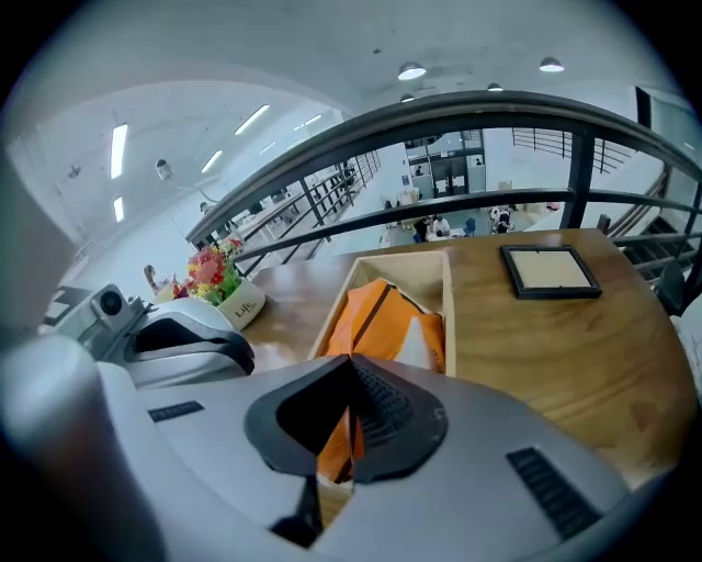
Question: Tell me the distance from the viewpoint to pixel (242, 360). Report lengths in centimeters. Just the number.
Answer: 6.7

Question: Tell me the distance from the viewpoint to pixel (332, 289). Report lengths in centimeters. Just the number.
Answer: 33.3

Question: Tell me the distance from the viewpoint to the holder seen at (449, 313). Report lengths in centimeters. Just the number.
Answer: 12.1

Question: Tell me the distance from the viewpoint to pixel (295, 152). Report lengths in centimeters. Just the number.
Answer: 32.8

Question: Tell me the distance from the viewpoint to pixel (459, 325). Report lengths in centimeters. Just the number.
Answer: 18.2

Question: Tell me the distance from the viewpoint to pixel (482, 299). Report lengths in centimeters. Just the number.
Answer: 19.3

